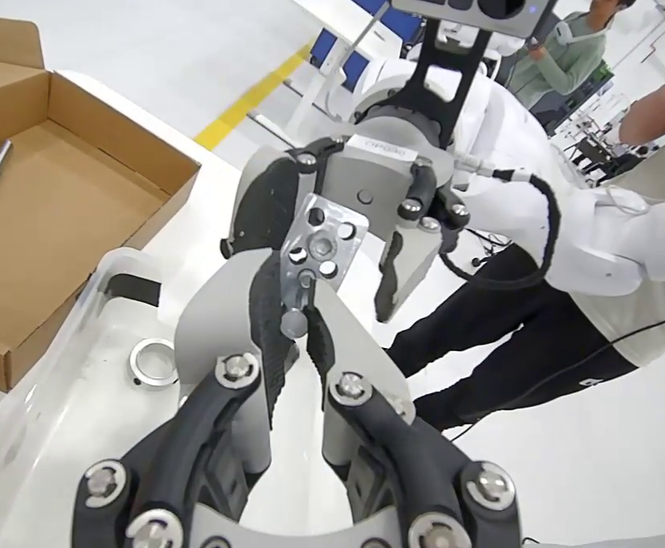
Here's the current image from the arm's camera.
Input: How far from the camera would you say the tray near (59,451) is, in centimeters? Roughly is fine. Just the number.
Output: 26
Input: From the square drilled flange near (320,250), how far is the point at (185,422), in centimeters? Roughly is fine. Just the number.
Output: 7
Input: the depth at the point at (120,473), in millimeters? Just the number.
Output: 67
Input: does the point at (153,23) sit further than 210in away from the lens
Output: nope
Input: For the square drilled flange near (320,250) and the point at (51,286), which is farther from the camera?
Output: point at (51,286)
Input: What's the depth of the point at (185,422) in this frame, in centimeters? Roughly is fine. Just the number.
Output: 7
